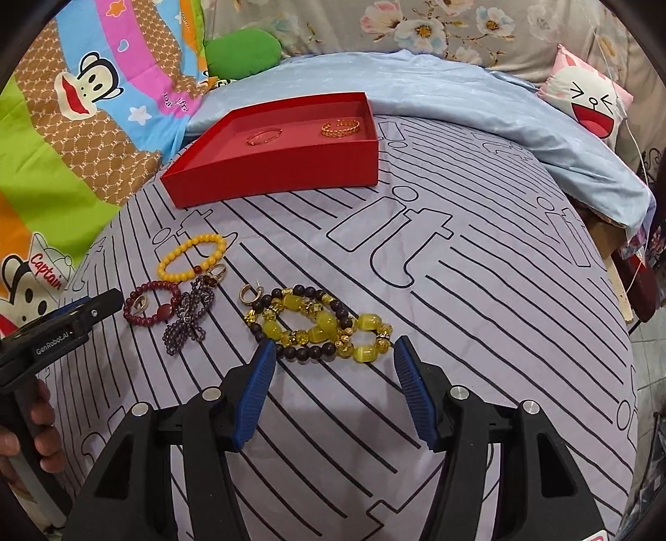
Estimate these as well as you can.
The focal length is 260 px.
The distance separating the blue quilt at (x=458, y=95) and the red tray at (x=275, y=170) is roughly 46 cm.
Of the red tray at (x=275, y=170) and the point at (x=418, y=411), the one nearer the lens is the point at (x=418, y=411).
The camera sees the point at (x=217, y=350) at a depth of 16 cm.
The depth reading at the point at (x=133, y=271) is 22 cm.
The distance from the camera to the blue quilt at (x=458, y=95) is 39 cm.
